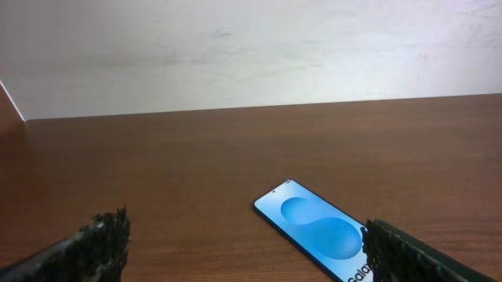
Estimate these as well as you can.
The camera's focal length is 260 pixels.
The phone at (x=318, y=227) lies ahead of the gripper tips, along the gripper axis, by 14.9 centimetres.
The horizontal offset in the image from the tool tip to the phone at (x=318, y=227) is 7.7 centimetres right.
